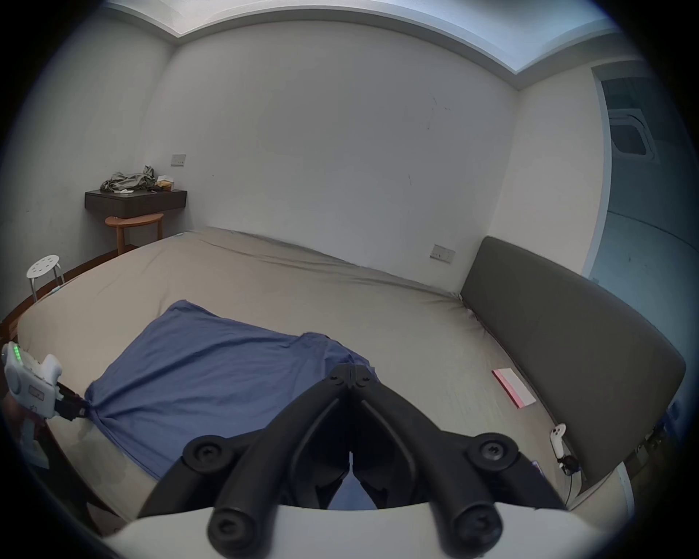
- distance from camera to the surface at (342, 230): 133.1 centimeters
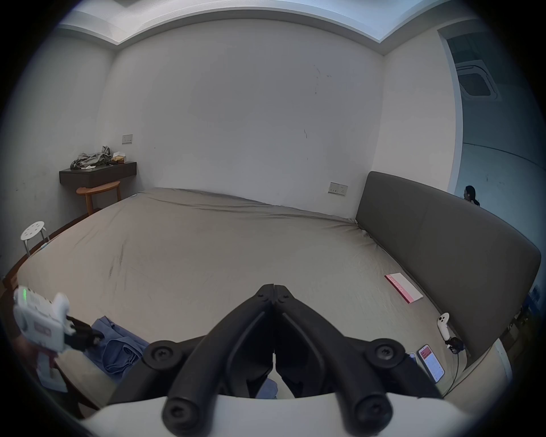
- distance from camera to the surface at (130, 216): 71.8 centimeters
